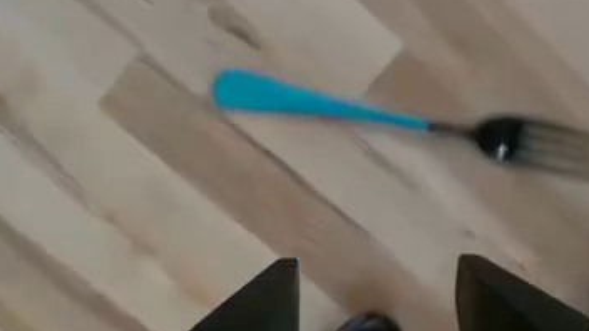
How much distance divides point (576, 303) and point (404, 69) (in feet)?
0.556

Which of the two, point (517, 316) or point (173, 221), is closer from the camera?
point (517, 316)

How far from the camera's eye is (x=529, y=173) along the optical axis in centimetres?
28.8

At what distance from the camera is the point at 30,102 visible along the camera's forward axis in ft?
0.988

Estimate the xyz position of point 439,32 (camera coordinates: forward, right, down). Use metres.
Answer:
(0.277, 0.074, -0.068)

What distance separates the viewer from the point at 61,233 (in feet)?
1.038

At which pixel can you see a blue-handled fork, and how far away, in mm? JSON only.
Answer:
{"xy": [399, 117], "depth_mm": 287}

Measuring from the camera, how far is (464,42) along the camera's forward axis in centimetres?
27.7

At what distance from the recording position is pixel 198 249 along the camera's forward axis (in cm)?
31.3

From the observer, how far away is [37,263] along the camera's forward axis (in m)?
0.322

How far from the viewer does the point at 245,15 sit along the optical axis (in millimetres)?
283

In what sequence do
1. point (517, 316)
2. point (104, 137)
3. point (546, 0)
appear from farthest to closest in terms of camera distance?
point (104, 137) → point (546, 0) → point (517, 316)

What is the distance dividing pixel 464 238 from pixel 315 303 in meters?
0.093

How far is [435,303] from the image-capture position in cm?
30.9

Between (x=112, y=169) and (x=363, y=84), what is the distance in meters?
0.145

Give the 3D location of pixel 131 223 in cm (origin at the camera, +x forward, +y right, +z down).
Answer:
(31.2, -9.2, 3.3)

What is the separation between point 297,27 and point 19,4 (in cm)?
14.4
